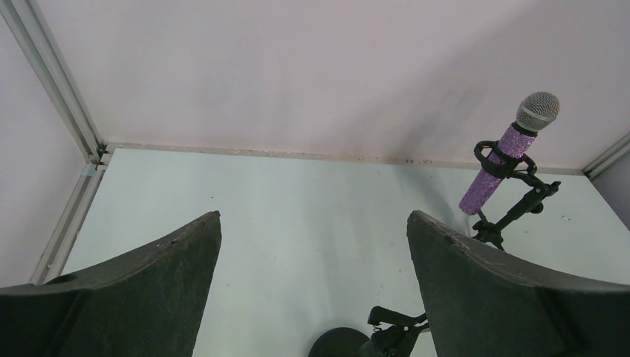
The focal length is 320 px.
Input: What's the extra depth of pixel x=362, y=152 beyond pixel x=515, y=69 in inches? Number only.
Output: 5.3
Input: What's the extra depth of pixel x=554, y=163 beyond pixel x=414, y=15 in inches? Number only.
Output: 12.9
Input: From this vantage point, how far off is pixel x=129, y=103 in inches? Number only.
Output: 22.3
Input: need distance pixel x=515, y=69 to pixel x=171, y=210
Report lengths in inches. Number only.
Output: 26.3
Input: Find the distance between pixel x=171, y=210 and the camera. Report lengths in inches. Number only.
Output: 21.6
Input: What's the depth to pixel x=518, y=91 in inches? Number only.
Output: 24.4
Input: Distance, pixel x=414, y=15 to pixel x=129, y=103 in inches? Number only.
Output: 19.8
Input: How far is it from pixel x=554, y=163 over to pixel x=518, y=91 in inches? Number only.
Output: 12.7
